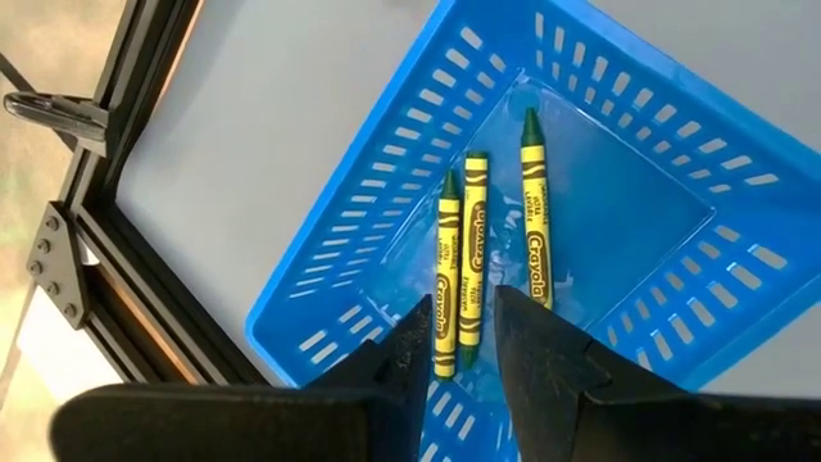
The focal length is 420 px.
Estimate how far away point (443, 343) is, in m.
0.175
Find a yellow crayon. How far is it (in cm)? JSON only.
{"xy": [475, 211], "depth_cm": 16.3}
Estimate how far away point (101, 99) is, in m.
0.224
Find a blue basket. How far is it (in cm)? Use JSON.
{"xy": [685, 191], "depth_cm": 14.1}
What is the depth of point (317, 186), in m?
0.200
